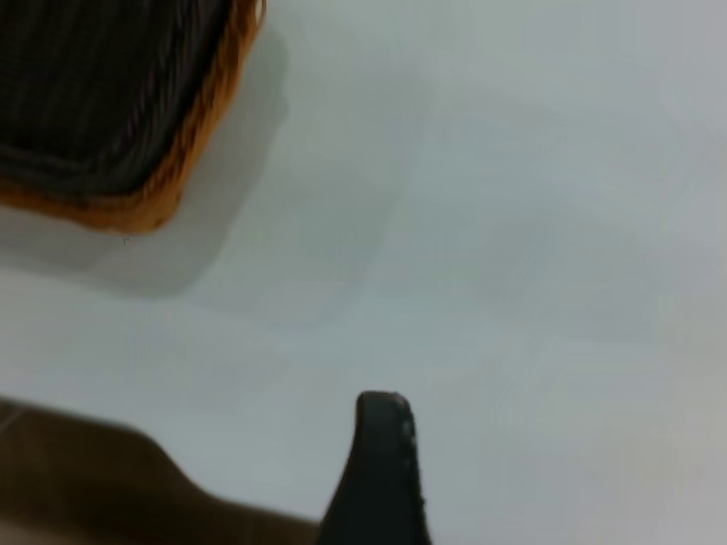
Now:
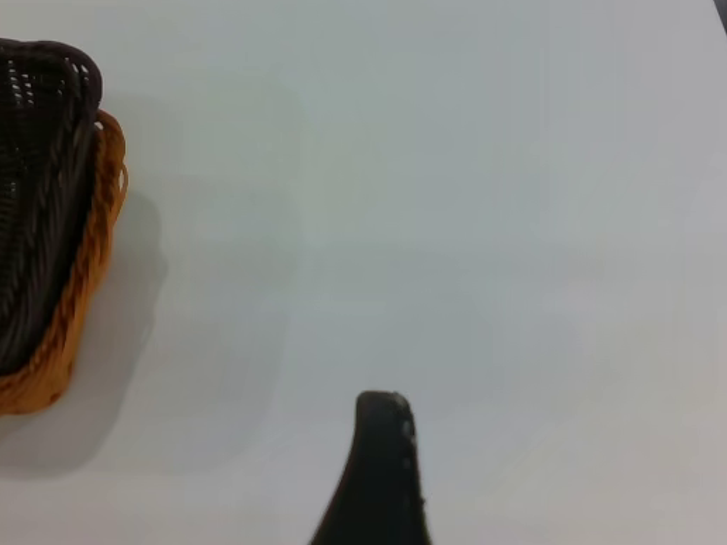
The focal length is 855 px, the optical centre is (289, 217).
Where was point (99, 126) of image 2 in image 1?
out of view
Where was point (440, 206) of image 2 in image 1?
[597, 94]
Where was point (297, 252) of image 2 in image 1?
[430, 118]
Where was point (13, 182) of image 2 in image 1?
out of view
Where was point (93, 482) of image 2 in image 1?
[187, 311]
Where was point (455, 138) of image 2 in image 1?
[630, 20]
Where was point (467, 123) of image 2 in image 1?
[647, 4]
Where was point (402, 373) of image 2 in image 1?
[518, 266]
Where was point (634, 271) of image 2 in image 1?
out of view
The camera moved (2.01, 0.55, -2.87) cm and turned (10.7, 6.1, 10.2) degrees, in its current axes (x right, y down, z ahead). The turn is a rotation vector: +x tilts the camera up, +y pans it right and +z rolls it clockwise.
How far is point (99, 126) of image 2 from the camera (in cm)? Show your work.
Same point in image 1: out of view, so can't triangulate
Depth by eye ≈ 49.6 cm
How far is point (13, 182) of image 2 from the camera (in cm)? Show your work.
Same point in image 1: out of view, so can't triangulate
Depth by eye ≈ 56.8 cm
